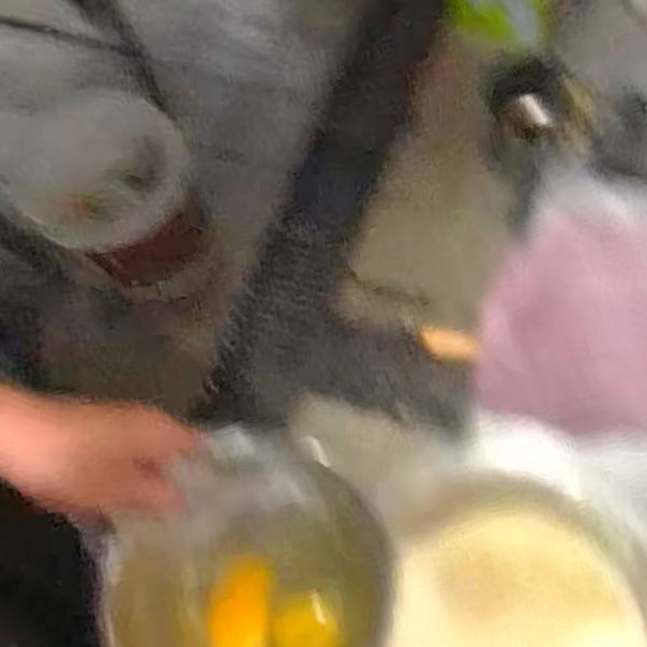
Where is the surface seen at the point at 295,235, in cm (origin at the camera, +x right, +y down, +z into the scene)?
(-6.1, -20.4, 163.2)

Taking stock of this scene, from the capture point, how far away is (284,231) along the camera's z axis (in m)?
1.601

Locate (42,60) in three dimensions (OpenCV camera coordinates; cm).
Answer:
(-66.3, -63.0, 178.8)

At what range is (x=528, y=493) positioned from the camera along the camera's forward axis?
0.635 meters

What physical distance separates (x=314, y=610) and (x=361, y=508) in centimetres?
7.4

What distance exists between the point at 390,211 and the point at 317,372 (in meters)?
0.413

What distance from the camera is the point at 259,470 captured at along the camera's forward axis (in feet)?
1.557

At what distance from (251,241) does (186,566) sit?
113.9 centimetres

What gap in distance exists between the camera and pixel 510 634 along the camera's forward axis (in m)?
0.631

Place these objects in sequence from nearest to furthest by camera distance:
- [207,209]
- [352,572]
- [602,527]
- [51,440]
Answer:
[51,440] < [352,572] < [602,527] < [207,209]

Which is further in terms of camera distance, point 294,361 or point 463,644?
point 294,361

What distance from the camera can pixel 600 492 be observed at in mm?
611

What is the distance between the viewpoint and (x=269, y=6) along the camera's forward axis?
2.146 metres

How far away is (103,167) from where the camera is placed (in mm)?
1590

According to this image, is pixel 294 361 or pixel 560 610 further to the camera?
pixel 294 361

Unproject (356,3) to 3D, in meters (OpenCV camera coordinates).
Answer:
(0.100, -0.930, 2.034)

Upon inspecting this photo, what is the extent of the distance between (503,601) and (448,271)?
952 millimetres

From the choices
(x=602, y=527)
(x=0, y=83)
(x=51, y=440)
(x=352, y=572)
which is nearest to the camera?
(x=51, y=440)

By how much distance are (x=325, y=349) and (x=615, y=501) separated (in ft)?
3.268

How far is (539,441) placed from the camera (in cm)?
66.1

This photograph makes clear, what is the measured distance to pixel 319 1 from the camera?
6.758ft

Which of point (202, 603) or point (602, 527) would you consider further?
point (602, 527)

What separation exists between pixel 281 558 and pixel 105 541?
0.113m
